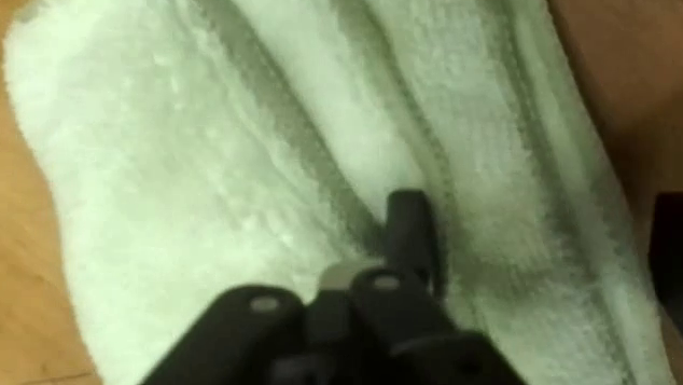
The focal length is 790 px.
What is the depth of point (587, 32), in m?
0.171
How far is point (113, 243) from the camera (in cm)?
17.1
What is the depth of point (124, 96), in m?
0.164
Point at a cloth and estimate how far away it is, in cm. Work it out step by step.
Position in the image: (274, 68)
Opposite edges: (64, 260), (581, 103)
Size in the image = sqrt((581 - 64)^2 + (260 - 103)^2) = 540 px
True size: about 11.9 cm
Depth = focal length * true size / size in the image = 790 * 11.9 / 540 = 17.4 cm
